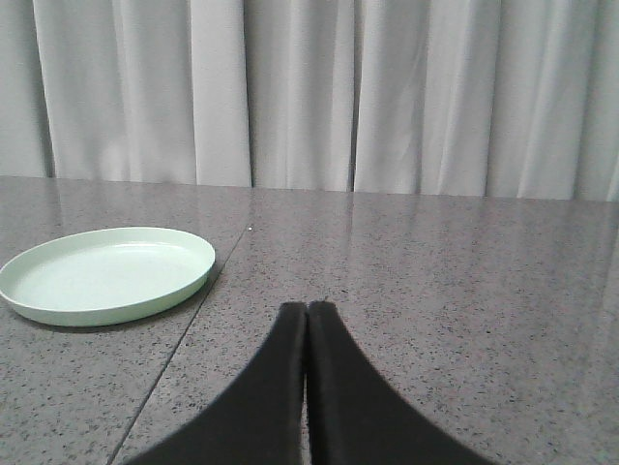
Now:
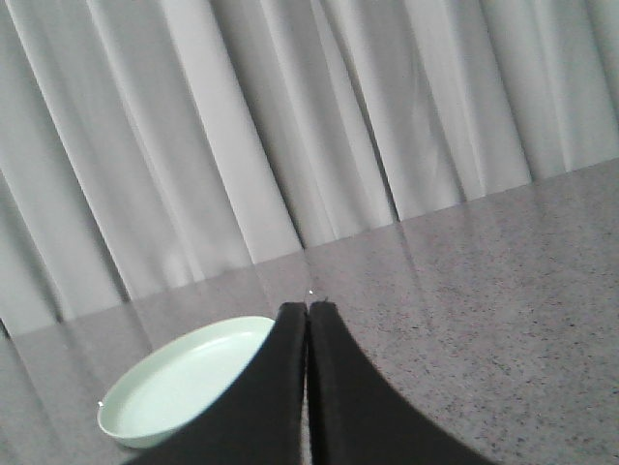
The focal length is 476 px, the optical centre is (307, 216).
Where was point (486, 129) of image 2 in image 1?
[462, 133]
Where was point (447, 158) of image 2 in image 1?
[417, 148]
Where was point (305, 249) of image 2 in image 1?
[254, 187]
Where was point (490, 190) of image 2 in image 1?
[445, 191]
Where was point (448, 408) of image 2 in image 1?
hidden
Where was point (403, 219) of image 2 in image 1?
[357, 191]
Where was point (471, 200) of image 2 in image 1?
[424, 194]
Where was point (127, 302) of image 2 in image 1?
[51, 178]
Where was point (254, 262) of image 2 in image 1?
[199, 182]
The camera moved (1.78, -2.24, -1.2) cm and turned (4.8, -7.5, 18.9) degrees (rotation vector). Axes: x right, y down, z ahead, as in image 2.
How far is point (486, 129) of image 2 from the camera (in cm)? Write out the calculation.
Match in image 1: (462, 133)
Lens distortion: small
With the camera's turn undone = (462, 133) rotated by (-4.8, 7.5, -18.9) degrees = (499, 113)
Disparity in y = 113 - 129 = -16 px
Pixels from centre = 113 - 216 = -103 px
Depth = (focal length × move down - pixels from centre × move ahead) / disparity = (476 × (-2.24) - (-103) × (-1.2)) / (-16) = (-1066.24 - 123.6) / (-16) = -1189.84 / (-16) = 74.4 cm
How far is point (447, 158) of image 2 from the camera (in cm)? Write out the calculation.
Match in image 1: (417, 148)
Lens distortion: small
With the camera's turn undone = (417, 148) rotated by (-4.8, 7.5, -18.9) degrees = (460, 143)
Disparity in y = 143 - 158 = -15 px
Pixels from centre = 143 - 216 = -73 px
Depth = (focal length × move down - pixels from centre × move ahead) / disparity = (476 × (-2.24) - (-73) × (-1.2)) / (-15) = (-1066.24 - 87.6) / (-15) = -1153.84 / (-15) = 76.9 cm
